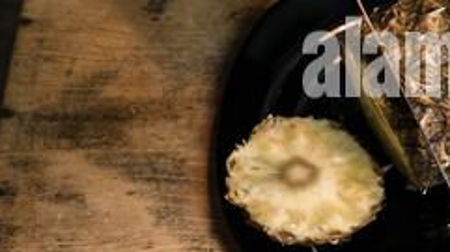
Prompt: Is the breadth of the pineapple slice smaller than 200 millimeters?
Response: yes

